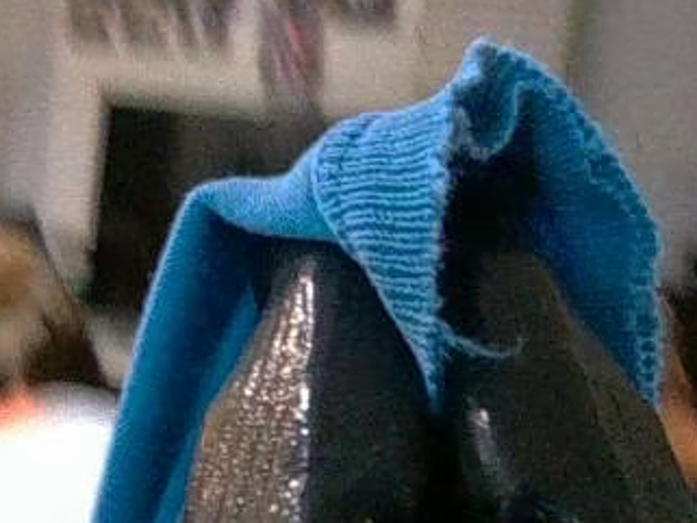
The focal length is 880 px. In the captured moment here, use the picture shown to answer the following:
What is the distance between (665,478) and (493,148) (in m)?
0.031

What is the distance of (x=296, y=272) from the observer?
0.072m

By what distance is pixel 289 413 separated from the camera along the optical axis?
0.203 ft

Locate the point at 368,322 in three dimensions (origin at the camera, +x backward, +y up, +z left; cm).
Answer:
(-6.8, -0.4, -0.1)

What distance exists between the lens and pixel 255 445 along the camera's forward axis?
0.062 meters

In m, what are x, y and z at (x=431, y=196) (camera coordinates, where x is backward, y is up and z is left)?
(-0.071, 0.005, -0.006)

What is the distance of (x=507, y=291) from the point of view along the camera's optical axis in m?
0.071

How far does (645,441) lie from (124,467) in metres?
0.078

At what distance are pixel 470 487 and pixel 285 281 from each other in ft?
0.072

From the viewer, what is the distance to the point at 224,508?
0.198ft

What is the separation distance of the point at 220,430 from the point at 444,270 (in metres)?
0.023

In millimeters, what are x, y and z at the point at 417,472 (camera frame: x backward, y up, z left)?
(-62, -14, -5)

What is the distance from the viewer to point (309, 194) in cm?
7.7

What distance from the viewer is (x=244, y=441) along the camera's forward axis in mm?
62

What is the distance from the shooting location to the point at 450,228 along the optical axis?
7.9 cm

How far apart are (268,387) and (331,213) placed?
0.017 meters

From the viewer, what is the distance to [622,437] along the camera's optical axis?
2.48 inches
